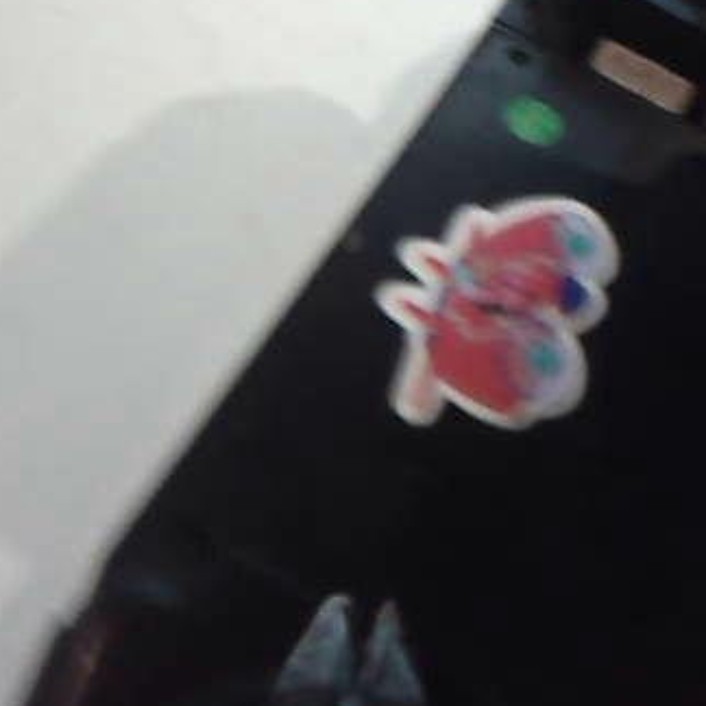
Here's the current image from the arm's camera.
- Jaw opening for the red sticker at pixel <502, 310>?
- 3.5cm.
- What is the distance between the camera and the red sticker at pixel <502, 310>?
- 15.3cm.
